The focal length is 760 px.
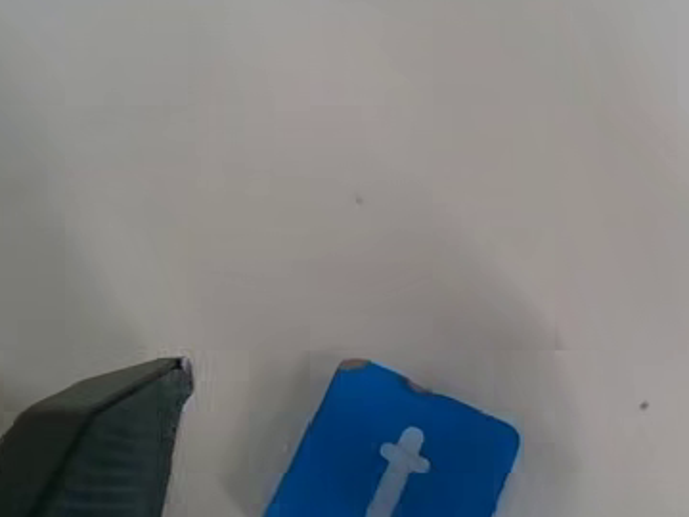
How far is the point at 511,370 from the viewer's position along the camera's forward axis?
0.133m

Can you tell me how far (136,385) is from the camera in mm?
88

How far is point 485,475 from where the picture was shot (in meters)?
0.115

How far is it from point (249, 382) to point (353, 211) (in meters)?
0.039

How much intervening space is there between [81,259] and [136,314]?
0.015 metres

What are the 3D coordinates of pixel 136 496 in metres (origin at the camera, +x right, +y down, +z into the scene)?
(-0.023, 0.026, 0.084)

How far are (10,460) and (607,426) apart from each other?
3.79 inches

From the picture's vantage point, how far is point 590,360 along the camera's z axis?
0.437ft

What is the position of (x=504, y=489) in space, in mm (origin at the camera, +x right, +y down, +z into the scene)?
(27, 39, 124)

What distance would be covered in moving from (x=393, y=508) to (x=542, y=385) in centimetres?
3.7

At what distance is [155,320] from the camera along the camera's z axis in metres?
0.136

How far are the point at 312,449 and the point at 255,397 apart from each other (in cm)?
1.8

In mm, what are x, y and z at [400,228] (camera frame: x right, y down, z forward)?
(11, -6, 146)

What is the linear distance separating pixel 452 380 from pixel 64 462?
7.8cm

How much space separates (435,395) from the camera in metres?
0.121

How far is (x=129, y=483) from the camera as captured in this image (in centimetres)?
8.2

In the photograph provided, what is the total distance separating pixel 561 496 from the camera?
0.122 metres

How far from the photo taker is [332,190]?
0.492 feet
